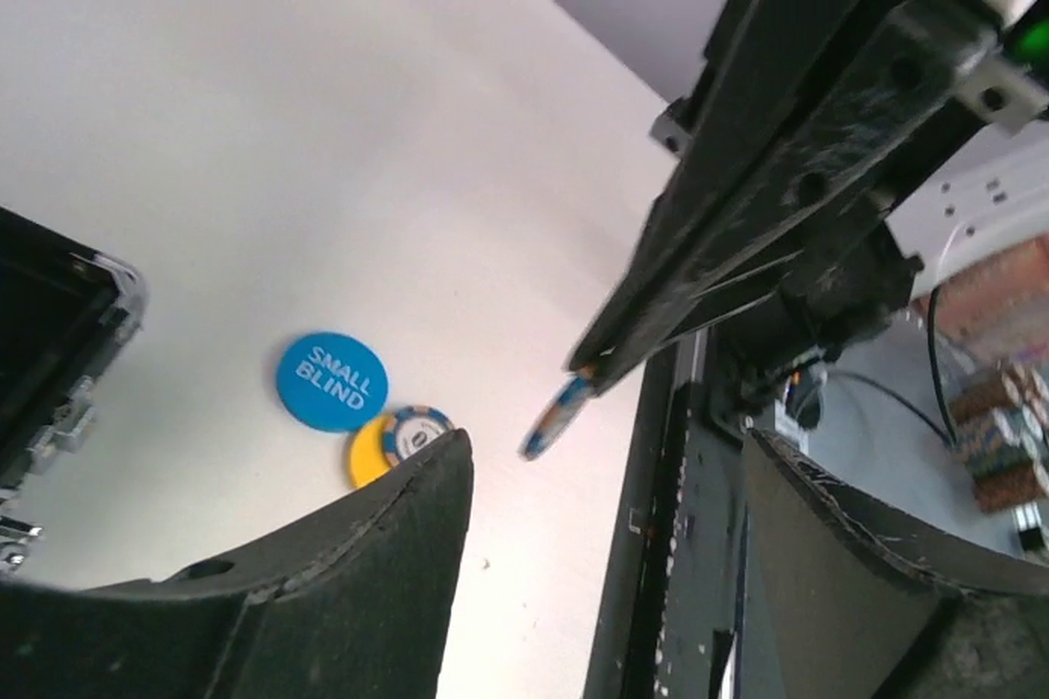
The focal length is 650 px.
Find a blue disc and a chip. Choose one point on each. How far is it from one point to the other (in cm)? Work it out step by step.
Blue disc: at (332, 379), depth ≈ 30.1 cm
Chip: at (417, 424), depth ≈ 31.6 cm
Offset in the image plane ≈ 4.2 cm
Depth offset = 31.6 - 30.1 = 1.5 cm
Straight-line distance = √(offset in the image plane² + depth offset²) = √(4.2² + 1.5²) = 4.5 cm
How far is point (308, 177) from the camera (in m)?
0.348
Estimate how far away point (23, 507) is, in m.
0.218
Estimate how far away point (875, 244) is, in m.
0.421
